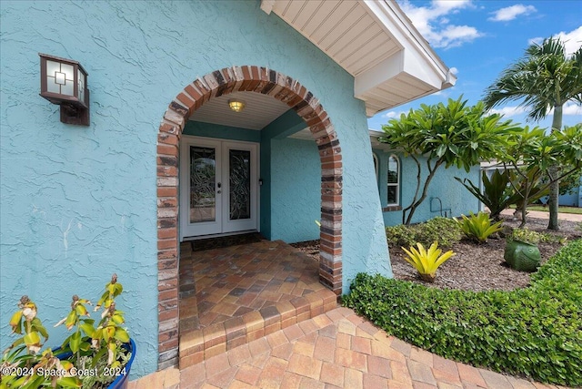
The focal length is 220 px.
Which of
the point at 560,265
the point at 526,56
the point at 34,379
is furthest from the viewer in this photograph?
the point at 526,56

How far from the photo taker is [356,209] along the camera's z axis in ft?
9.65

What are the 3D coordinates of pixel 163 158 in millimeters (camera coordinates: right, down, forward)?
(-1079, -300, 1825)

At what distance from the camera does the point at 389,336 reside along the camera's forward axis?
2.34 metres

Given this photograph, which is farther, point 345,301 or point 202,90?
point 345,301

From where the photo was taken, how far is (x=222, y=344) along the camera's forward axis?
2.04 m

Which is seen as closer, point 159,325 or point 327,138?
point 159,325

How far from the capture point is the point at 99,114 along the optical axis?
64.6 inches

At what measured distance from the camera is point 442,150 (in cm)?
372

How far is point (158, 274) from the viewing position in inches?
71.7

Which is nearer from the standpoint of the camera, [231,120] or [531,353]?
[531,353]

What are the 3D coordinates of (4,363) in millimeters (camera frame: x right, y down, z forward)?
(-1605, 946, 1209)

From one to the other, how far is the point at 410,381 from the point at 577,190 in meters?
23.1

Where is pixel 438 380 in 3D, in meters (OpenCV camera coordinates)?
(1.27, 1.59, 1.85)

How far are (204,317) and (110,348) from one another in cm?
103

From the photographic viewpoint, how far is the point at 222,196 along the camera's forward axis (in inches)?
205

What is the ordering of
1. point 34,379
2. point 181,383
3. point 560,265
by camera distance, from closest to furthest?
point 34,379 → point 181,383 → point 560,265

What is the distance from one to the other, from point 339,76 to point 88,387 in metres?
3.63

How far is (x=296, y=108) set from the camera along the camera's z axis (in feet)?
9.05

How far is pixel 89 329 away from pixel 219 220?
13.0ft

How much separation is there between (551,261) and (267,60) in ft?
18.4

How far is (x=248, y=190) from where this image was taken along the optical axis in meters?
5.55

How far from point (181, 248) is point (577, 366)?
17.2 ft
